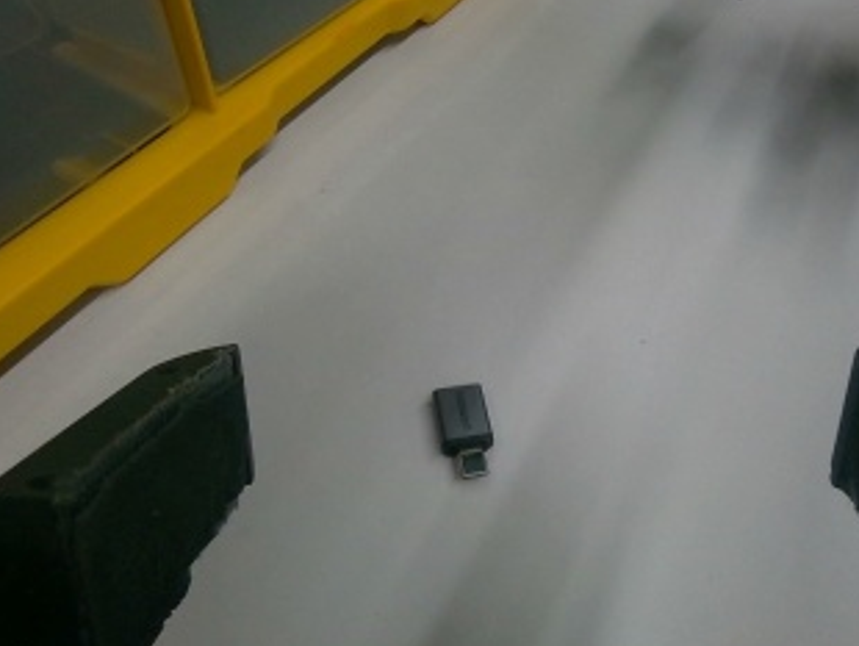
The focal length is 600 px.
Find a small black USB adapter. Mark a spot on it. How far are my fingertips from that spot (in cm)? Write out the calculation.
Where the fingertips would meet: pixel (539, 367), depth ~ 11.4 cm
Small black USB adapter: pixel (461, 406), depth ~ 17.5 cm
Ahead = object depth - fingertip depth = 17.5 - 11.4 = 6.1 cm
Right of the fingertips ~ -1.7 cm
Down from the fingertips ~ 1.5 cm
Total distance = sqrt(ahead**2 + right**2 + down**2) = sqrt(6.1**2 + (-1.7)**2 + 1.5**2) = 6.5 cm
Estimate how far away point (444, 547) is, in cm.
15.9
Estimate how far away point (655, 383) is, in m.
0.20
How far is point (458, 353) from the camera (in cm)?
19.4
